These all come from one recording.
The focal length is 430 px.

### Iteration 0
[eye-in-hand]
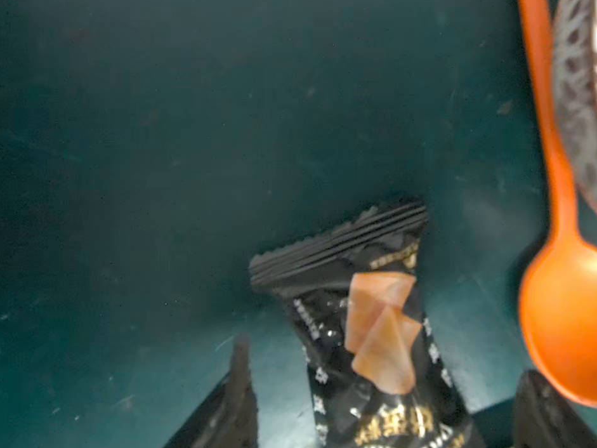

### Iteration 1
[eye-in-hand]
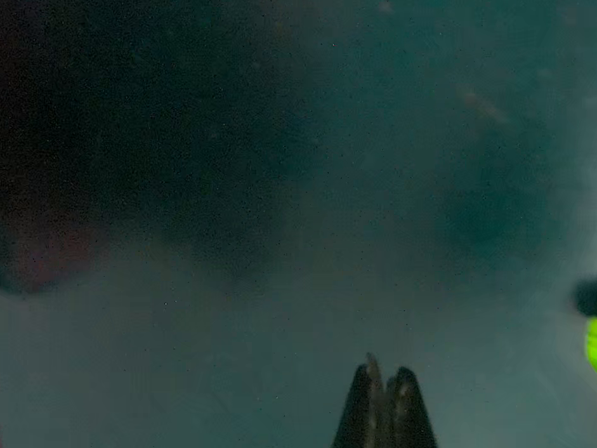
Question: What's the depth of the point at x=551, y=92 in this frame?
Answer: About 8.4 cm.

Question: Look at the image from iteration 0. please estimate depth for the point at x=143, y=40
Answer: About 12.9 cm.

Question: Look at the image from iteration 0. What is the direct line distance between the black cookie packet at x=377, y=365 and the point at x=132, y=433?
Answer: About 7.2 cm.

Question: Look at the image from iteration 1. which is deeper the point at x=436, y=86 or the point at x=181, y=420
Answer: The point at x=181, y=420.

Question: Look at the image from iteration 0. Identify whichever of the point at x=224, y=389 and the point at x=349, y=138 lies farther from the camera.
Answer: The point at x=349, y=138.

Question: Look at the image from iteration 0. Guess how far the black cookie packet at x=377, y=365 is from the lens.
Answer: About 12.6 cm.

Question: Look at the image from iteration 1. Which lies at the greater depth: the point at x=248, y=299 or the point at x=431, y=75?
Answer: The point at x=248, y=299.

